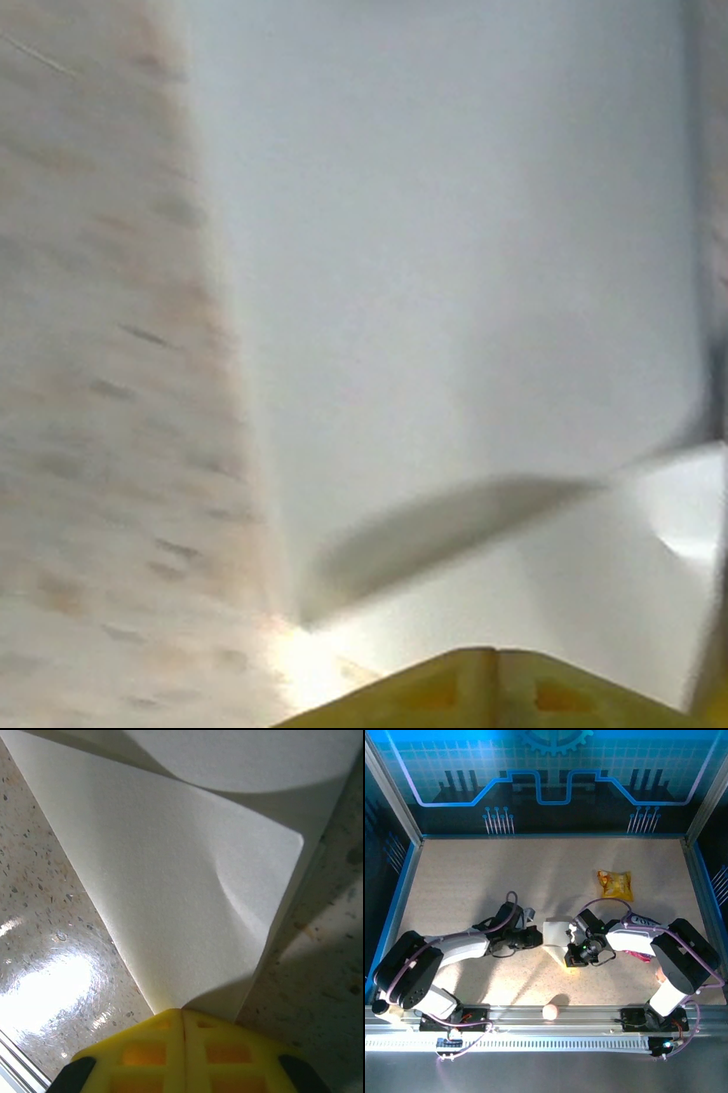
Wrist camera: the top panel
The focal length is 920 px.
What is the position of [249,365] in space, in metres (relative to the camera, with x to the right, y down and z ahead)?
(-0.014, 0.000, 0.122)

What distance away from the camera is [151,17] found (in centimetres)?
11.2

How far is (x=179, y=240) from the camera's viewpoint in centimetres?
11.6

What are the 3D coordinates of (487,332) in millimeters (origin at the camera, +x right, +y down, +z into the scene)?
(20, -5, 144)

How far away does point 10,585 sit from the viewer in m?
0.11

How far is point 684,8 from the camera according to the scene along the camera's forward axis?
0.16 metres

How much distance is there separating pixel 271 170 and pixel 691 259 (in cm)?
8.9

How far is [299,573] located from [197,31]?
7.2 cm

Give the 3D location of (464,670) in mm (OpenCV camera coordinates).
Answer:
(9, 28, 84)

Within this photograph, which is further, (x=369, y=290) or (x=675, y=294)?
(x=675, y=294)

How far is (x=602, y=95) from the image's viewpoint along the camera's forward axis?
15.4cm

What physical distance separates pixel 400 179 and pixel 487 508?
0.05 m

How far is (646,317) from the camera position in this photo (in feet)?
0.54

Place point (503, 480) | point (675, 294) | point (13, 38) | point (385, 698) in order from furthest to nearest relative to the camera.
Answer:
point (675, 294) → point (503, 480) → point (13, 38) → point (385, 698)

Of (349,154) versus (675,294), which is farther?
(675,294)

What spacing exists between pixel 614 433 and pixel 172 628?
8.4 cm

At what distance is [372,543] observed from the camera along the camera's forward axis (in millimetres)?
135

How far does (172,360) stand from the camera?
0.12 meters

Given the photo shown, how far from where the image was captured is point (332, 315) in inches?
5.05

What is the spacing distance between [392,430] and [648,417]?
0.06 m

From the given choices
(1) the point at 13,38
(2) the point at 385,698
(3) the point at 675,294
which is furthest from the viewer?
(3) the point at 675,294

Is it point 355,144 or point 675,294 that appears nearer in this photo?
point 355,144

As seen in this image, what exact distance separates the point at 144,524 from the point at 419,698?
0.160 feet
